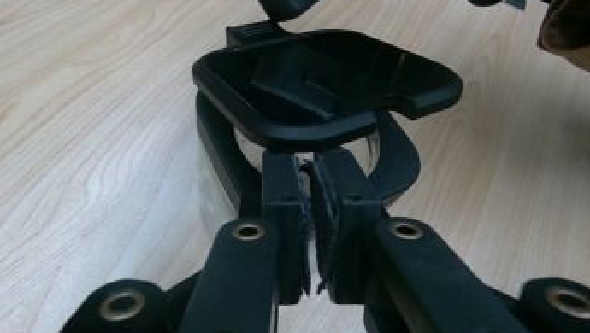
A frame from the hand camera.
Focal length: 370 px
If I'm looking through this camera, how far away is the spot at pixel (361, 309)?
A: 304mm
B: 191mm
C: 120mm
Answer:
B
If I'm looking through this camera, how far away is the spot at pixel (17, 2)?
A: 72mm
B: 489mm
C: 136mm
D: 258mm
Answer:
D
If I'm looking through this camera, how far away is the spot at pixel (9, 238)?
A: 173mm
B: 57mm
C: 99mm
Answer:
A
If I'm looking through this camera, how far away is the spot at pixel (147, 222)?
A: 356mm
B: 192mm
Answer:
B
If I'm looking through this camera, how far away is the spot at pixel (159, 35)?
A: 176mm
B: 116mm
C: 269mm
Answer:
C
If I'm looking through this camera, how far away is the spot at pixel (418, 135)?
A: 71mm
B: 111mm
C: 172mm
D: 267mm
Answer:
D
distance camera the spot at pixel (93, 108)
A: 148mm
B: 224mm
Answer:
B
